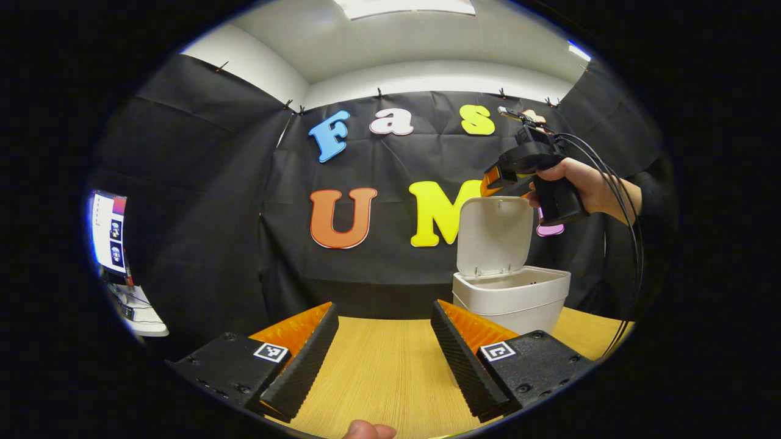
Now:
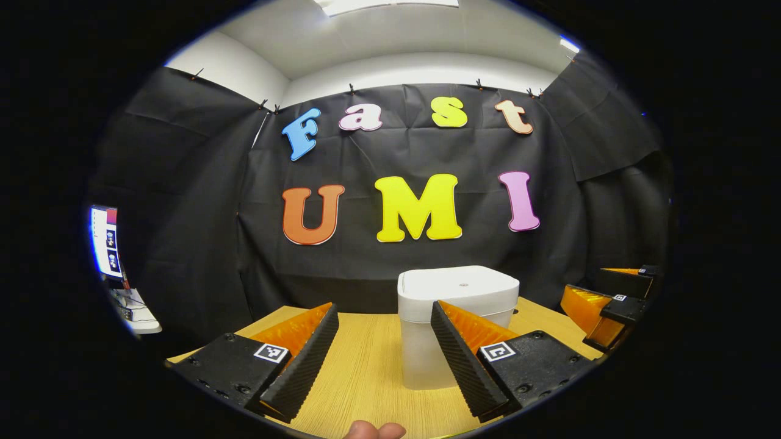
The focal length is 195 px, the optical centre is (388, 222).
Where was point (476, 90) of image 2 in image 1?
[500, 99]
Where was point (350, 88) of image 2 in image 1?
[378, 92]
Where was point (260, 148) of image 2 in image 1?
[286, 148]
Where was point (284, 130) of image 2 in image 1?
[311, 131]
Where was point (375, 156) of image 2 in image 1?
[408, 160]
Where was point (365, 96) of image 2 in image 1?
[394, 101]
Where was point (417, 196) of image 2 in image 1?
[451, 201]
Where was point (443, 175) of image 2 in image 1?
[475, 181]
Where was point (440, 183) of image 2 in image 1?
[473, 189]
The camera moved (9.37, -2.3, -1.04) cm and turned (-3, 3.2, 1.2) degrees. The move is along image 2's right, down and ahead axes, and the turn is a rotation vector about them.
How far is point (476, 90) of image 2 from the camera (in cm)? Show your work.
In image 1: (500, 99)
Lens distortion: too large to triangulate
Depth by eye ≈ 79.7 cm
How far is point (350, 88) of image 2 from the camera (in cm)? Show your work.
In image 1: (378, 92)
Lens distortion: too large to triangulate
Depth by eye ≈ 88.2 cm
